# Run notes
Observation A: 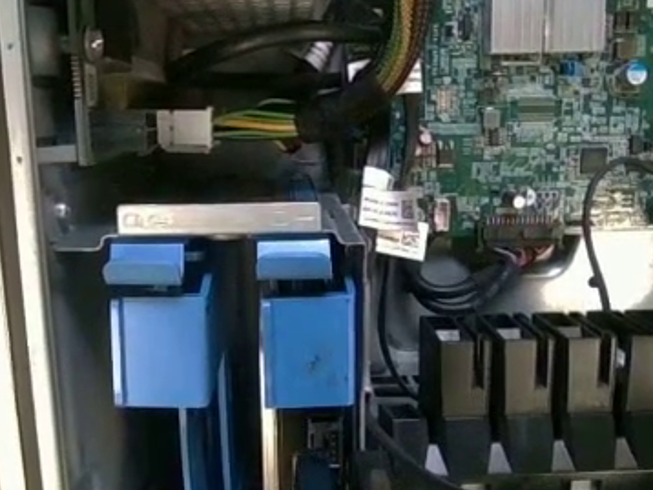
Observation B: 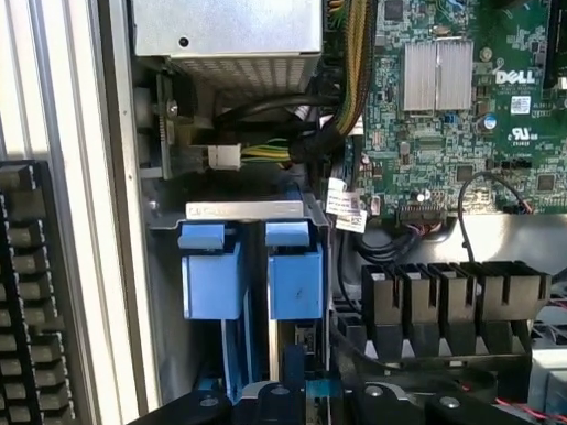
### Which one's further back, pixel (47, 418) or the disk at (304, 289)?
pixel (47, 418)

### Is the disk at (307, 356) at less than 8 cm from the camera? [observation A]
nope

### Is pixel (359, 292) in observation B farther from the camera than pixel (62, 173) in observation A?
yep

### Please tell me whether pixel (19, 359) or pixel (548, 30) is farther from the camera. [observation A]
pixel (19, 359)

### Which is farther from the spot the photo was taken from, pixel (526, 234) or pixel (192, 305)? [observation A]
pixel (526, 234)

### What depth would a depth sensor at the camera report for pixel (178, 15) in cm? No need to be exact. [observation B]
~15 cm

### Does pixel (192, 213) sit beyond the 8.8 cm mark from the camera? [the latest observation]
yep

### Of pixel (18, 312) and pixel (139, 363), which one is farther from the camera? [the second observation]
pixel (139, 363)

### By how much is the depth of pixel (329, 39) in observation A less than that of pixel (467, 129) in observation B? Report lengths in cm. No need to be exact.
9 cm

